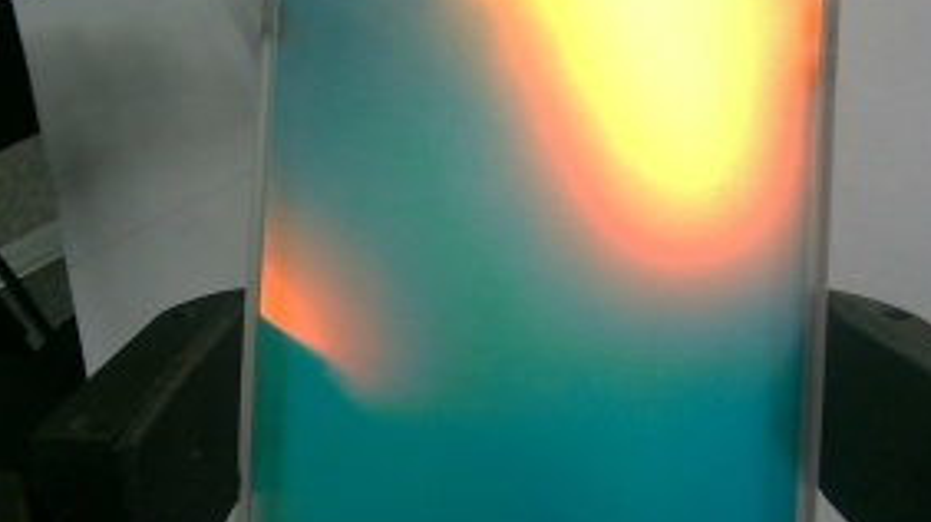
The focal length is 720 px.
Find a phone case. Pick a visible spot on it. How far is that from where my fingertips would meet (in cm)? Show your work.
Where the fingertips would meet: at (514, 338), depth ≈ 11.2 cm
Phone case: at (533, 378), depth ≈ 7.9 cm
Ahead = object depth − fingertip depth = 7.9 − 11.2 = -3.3 cm
Right of the fingertips ≈ -0.1 cm
Down from the fingertips ≈ 0.2 cm
Straight-line distance = √(ahead² + right² + down²) = √((-3.3)² + (-0.1)² + 0.2²) = 3.3 cm
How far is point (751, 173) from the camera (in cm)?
7.9
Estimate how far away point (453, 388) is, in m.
0.08
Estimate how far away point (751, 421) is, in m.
0.08
